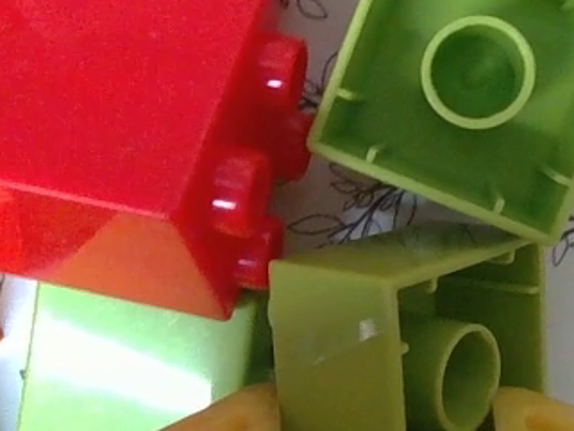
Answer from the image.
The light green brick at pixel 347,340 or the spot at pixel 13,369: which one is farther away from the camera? The spot at pixel 13,369, by depth.
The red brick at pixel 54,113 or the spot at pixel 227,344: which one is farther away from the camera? The spot at pixel 227,344, by depth.
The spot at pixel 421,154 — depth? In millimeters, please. The spot at pixel 421,154 sits about 89 mm away.
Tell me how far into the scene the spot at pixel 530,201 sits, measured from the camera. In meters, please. Approximately 0.085 m.
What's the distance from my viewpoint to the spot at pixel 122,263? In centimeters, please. Looks like 8.3 cm.
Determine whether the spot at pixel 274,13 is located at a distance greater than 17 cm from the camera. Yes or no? No
